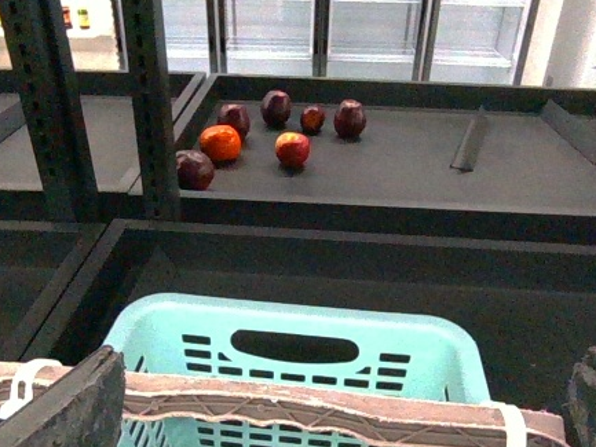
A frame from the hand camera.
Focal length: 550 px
- Robot, how far forward along the gripper's pointing direction is the handle at pixel 395,422 from your fingertips?
[1] 9 cm
[2] 2 cm
[3] 19 cm
[4] 4 cm
- [1]
- What lateral and vertical jog brings the TCP onto the line toward the handle at pixel 395,422?
[1] 3 cm right, 11 cm down
[2] 3 cm left, 11 cm up
[3] 3 cm right, 11 cm up
[4] 3 cm left, 11 cm down
- [1]
